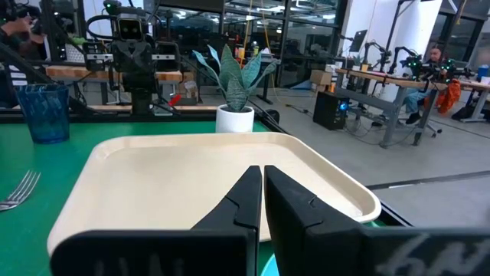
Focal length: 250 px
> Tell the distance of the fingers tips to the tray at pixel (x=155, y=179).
Around 37.0 centimeters
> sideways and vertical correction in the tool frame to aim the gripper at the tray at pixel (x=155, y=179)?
16.5 centimeters left and 16.7 centimeters down
